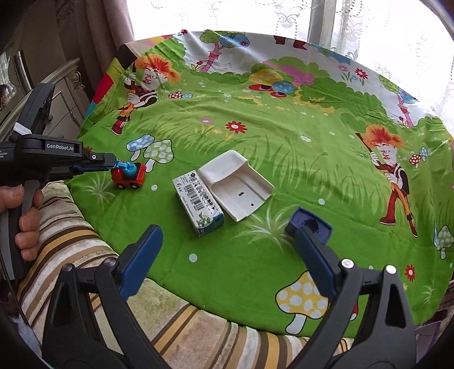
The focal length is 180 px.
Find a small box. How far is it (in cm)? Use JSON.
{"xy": [198, 200], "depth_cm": 18.9}
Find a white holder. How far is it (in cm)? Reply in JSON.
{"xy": [237, 184], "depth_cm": 22.7}
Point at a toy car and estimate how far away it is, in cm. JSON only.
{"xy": [128, 175], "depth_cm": 21.6}
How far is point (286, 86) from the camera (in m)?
0.386
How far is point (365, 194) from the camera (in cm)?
21.4
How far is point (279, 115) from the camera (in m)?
0.328
